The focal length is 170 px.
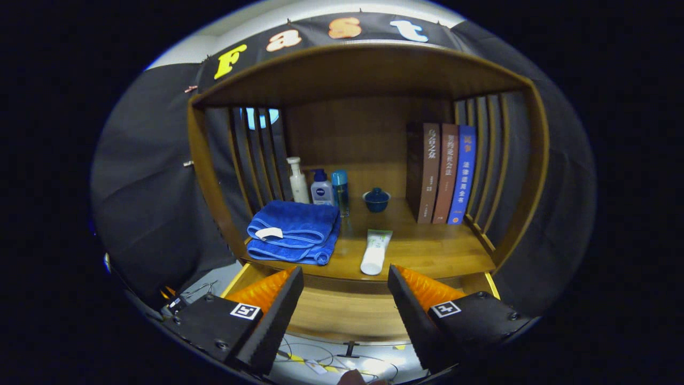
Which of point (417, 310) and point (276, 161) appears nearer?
point (417, 310)

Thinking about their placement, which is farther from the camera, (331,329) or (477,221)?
(477,221)

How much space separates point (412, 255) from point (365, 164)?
0.338m

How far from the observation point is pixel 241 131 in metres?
0.323

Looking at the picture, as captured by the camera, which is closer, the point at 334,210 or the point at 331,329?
the point at 331,329

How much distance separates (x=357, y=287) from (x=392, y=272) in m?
0.254

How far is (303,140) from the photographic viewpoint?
522 millimetres

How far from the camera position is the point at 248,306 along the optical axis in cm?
6.4

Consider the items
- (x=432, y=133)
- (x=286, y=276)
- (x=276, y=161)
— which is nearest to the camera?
(x=286, y=276)

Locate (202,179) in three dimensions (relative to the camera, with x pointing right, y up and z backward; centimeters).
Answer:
(-25.1, 3.9, -22.9)

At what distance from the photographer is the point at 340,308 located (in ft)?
0.952

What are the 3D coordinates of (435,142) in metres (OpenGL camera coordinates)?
(0.182, 0.133, -0.308)

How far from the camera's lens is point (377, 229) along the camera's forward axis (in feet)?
1.315

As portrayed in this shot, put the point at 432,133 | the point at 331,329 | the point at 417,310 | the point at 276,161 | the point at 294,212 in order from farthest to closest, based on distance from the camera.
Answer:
the point at 276,161
the point at 294,212
the point at 432,133
the point at 331,329
the point at 417,310

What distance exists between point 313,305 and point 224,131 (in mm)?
1154

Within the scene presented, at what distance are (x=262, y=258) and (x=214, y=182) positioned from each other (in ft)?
0.640

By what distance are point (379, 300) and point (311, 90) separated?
53.0 centimetres

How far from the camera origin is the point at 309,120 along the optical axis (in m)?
0.486

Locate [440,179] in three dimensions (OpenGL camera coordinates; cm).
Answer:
(20.5, 4.9, -33.9)

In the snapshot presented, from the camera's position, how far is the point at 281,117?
476mm

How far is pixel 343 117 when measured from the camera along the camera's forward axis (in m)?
0.468

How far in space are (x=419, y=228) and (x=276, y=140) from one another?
1.644 feet

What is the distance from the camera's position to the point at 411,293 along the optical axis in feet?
0.298
